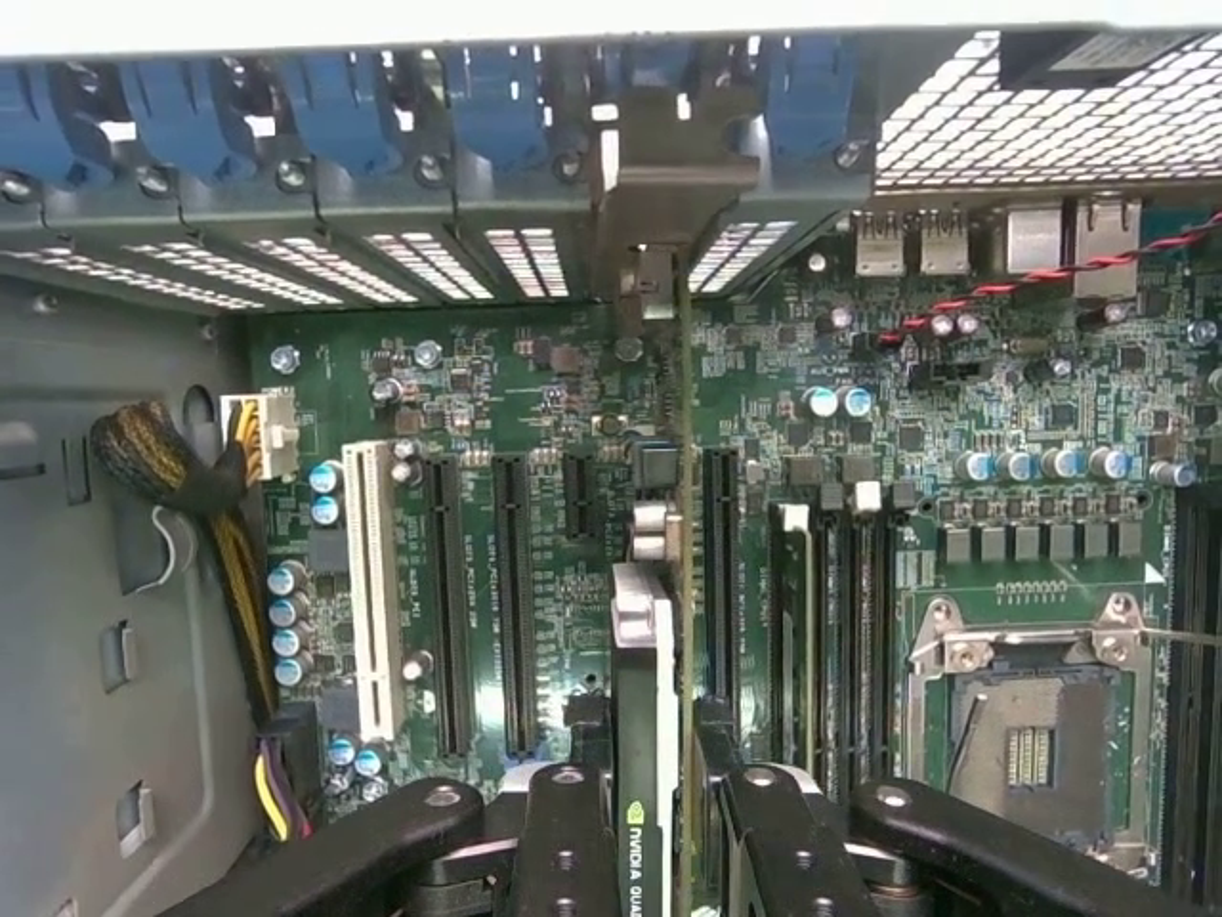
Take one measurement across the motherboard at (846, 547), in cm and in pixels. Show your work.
Actual size ≈ 27.4 cm
Opposite edges: (266, 514), (1174, 566)
Apparent size = sqrt((1174 - 266)^2 + (566 - 514)^2) = 909 px
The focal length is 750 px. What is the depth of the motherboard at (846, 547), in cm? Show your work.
Depth = focal length * actual size / apparent size = 750 * 27.4 / 909 = 22.6 cm
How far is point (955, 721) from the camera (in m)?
0.229
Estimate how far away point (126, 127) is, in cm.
10.5
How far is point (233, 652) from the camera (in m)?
0.216
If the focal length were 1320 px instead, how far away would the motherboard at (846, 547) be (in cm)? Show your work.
Depth = focal length * actual size / apparent size = 1320 * 27.4 / 909 = 39.8 cm
